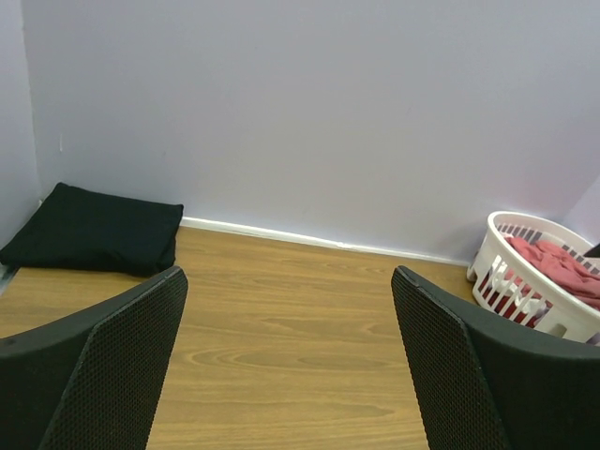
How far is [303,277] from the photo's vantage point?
710 mm

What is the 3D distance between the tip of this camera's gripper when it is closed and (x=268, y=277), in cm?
53.9

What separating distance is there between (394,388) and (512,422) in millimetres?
534

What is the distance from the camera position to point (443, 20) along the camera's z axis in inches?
25.01

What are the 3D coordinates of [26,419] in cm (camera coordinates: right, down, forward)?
(-5.0, 3.4, 6.5)

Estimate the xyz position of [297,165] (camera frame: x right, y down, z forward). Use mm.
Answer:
(-10, -130, 745)

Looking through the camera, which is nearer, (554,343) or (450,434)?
(554,343)

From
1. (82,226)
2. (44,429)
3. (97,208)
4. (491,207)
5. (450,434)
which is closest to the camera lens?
(44,429)

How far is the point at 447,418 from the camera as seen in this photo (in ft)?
0.31

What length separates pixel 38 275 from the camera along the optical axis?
0.53 m

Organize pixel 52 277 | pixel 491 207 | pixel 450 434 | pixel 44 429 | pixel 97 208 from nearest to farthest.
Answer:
pixel 44 429, pixel 450 434, pixel 52 277, pixel 97 208, pixel 491 207

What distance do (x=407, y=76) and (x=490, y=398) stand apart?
0.70 m

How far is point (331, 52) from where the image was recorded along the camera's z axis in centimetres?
63.5

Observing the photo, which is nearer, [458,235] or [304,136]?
[304,136]

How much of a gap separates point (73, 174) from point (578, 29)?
3.236 feet

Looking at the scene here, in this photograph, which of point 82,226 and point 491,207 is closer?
point 82,226

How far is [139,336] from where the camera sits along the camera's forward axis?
10.8 centimetres

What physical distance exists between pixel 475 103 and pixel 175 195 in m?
0.63

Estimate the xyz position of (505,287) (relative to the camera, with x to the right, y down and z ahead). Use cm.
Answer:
(40.7, 11.6, 73.0)

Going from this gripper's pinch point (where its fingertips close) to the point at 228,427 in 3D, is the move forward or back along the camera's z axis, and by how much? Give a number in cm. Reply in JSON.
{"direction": "forward", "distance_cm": 28.1}

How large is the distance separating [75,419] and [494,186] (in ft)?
3.06

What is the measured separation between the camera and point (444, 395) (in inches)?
3.78

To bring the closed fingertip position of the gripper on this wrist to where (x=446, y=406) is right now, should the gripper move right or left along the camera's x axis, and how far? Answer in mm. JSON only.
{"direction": "right", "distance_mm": 44}

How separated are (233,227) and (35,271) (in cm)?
35.5

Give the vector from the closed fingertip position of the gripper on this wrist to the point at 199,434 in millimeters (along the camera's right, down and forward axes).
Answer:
(-111, 214, 265)

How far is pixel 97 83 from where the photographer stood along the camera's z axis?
60.5cm

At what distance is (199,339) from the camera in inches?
20.49
